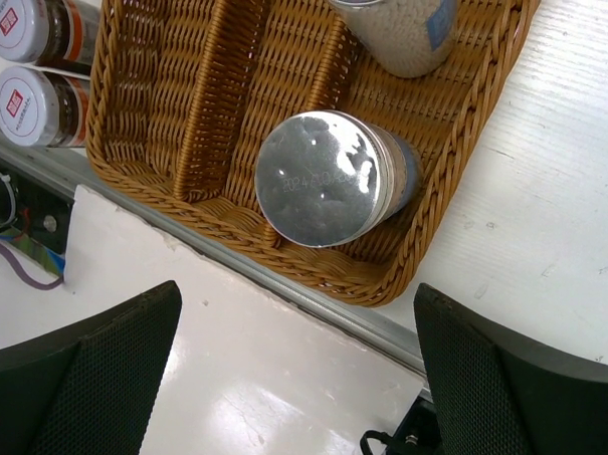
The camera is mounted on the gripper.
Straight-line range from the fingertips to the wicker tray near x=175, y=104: 28.1 cm.
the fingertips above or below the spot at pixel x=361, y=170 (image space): Below.
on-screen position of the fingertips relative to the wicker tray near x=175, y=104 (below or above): Below.
